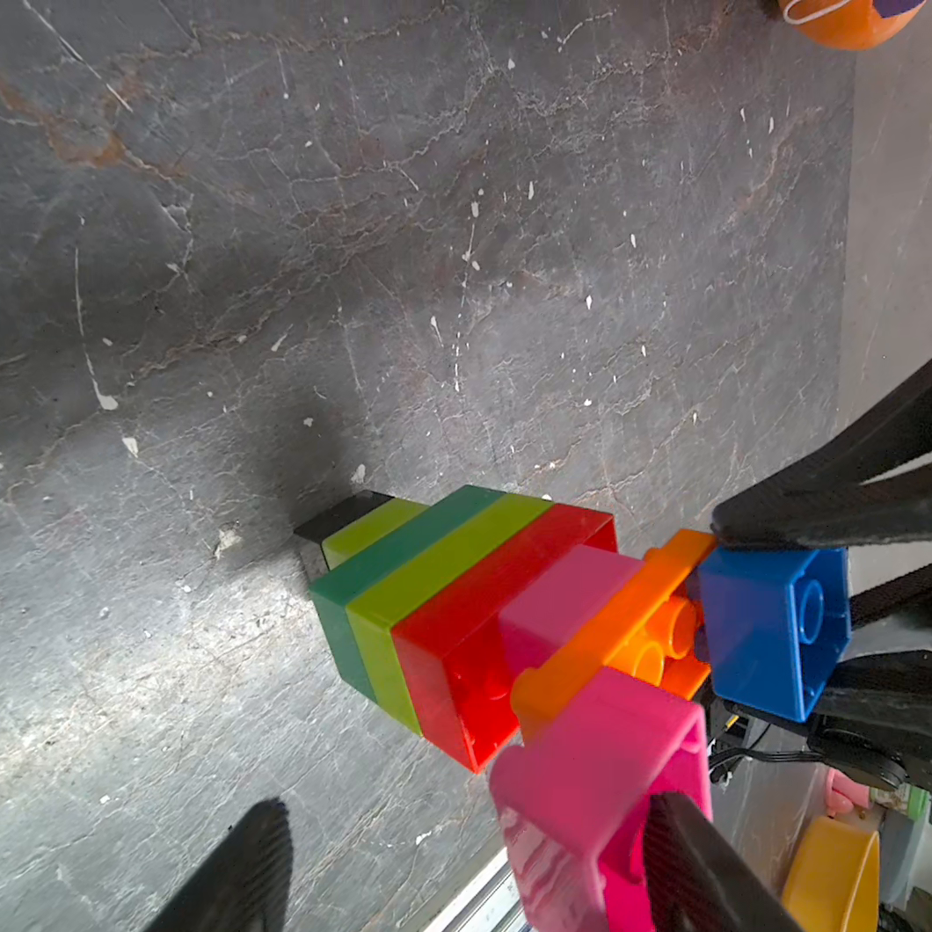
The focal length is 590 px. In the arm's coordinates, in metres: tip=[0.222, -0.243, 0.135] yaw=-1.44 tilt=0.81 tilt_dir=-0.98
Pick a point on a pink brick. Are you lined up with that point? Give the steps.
Pink brick: pixel (584, 785)
Where the gripper would land if lowered straight down: (467, 839)
Error right in the image: about 0.006 m
Error up in the image: about 0.014 m
Image right, in the arm's axes = (cos(yaw), sin(yaw)) = (cos(-1.44), sin(-1.44)) = (0.130, -0.991)
Image up, in the arm's axes = (-sin(yaw), cos(yaw)) = (0.991, 0.130)
Move = error right * image right + error up * image up = 0.006 * (0.130, -0.991) + 0.014 * (0.991, 0.130) = (0.015, -0.004) m
Goal = tip + move = (0.222, -0.243) + (0.015, -0.004) = (0.237, -0.247) m
Distance to move = sqrt(0.015^2 + (-0.004)^2) = 0.016 m
Lined up (within 0.02 m)? 0.016 < 0.02, so yes
